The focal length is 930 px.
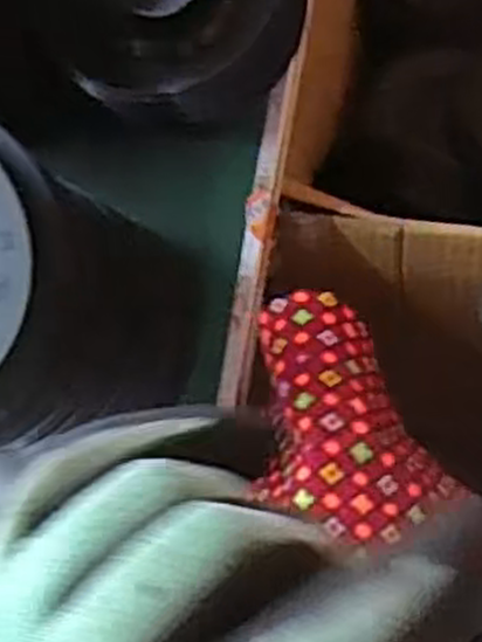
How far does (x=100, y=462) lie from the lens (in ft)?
0.630

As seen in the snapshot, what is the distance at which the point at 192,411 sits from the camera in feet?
0.658

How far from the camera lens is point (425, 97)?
718 mm

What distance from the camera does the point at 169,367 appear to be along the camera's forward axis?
0.481m

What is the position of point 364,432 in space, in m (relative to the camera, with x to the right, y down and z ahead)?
(0.048, 0.044, 0.361)

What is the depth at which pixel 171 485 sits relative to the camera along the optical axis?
0.181m

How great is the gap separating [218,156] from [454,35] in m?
0.276

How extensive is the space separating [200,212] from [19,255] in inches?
8.00

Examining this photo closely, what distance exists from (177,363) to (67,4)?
0.182 metres

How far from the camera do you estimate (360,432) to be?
0.361 m

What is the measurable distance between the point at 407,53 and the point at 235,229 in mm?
296

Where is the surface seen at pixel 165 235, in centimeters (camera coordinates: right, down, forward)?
(-3.8, -4.2, 49.0)

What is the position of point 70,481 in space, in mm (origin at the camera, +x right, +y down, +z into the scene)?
(-35, 33, 190)

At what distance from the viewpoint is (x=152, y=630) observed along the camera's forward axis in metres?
0.155

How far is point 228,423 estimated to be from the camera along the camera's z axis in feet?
0.664

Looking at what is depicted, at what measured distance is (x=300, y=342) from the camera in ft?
1.286

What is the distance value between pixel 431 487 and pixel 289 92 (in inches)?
8.96

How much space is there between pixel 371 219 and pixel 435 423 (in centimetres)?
14.2
